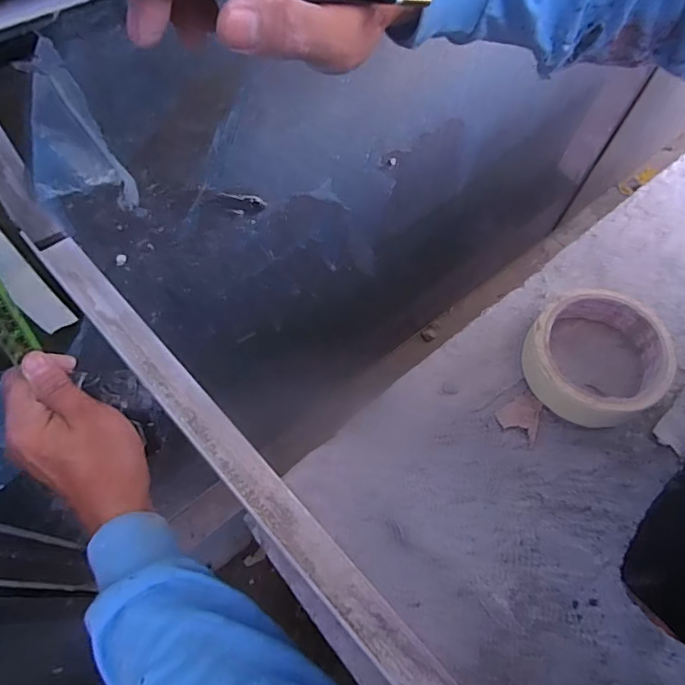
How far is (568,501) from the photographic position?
0.298m

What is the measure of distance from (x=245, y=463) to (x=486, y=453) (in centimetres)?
14.6

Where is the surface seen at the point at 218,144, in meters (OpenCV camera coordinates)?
(-0.096, -0.154, 0.393)

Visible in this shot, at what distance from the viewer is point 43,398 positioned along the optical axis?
34.5 cm

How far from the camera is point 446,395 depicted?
0.322m

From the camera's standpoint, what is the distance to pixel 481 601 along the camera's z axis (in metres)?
0.268

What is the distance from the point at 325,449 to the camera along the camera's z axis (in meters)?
0.309

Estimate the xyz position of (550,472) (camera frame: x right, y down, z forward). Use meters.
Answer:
(0.127, 0.079, 0.303)

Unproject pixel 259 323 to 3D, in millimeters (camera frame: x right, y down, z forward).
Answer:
(-108, -24, 660)

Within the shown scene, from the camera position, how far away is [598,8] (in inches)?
11.12

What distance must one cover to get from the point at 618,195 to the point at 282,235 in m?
1.369

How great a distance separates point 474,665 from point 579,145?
1933 mm

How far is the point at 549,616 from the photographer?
26.8cm

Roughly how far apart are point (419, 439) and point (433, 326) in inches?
39.54

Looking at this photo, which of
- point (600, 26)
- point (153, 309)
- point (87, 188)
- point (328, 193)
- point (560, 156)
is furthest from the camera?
point (560, 156)

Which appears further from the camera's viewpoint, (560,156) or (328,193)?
(560,156)

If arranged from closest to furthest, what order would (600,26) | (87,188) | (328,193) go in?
(600,26) → (87,188) → (328,193)

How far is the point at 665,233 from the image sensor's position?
0.399 meters

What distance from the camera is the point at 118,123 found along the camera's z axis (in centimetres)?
32.5

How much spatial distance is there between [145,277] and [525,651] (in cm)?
39.2

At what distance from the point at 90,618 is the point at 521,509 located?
0.844 feet

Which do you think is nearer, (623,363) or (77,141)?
(77,141)

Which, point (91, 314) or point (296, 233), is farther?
point (296, 233)
